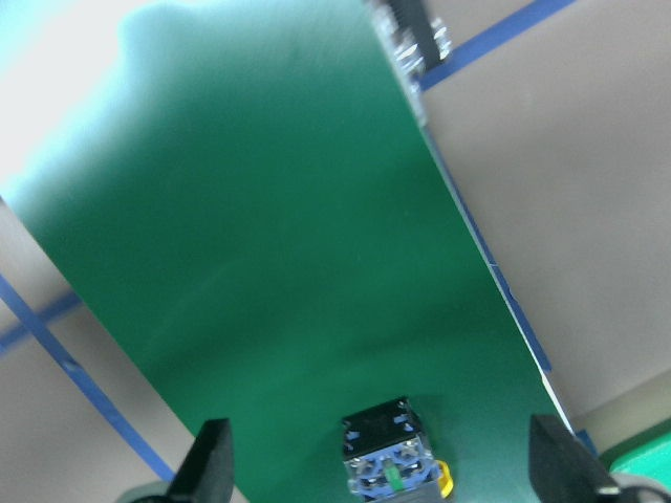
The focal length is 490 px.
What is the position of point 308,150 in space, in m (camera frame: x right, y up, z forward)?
(-0.011, 0.039, 0.183)

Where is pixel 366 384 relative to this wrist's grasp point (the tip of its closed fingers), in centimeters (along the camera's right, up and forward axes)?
(0.0, 0.0, 5.4)

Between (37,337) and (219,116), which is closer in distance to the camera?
(219,116)

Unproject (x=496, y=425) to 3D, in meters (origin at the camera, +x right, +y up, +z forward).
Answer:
(0.073, -0.079, 0.224)

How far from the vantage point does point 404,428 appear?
206 mm

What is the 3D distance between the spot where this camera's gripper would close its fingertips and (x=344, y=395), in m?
0.057

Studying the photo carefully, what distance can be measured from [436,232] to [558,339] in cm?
14.8

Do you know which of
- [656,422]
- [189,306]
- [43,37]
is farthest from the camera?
[656,422]

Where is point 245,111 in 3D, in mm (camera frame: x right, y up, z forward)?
(-34, 52, 178)

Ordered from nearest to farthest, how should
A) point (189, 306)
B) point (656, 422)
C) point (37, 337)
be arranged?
1. point (189, 306)
2. point (37, 337)
3. point (656, 422)

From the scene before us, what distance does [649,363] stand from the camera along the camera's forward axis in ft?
0.984

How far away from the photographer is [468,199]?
265 mm

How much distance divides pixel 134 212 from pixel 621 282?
26.3 centimetres

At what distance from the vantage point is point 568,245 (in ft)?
0.902

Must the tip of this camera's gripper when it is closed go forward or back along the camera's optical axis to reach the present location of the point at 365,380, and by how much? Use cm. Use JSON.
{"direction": "forward", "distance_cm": 5.4}

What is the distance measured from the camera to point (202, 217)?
0.189 meters

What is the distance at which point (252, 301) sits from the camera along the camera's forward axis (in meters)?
0.201

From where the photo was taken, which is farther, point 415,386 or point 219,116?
point 415,386

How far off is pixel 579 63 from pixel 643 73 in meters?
0.034

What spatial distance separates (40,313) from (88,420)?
0.244 ft

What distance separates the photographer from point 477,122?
252mm

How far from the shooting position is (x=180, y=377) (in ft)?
0.688

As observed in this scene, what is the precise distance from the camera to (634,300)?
0.940 ft

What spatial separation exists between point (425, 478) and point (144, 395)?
17.8cm

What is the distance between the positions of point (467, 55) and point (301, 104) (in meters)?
0.109

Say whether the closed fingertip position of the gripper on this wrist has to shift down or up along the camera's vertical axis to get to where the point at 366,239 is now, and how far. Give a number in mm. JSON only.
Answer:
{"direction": "up", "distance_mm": 63}

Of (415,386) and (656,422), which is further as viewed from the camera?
(656,422)
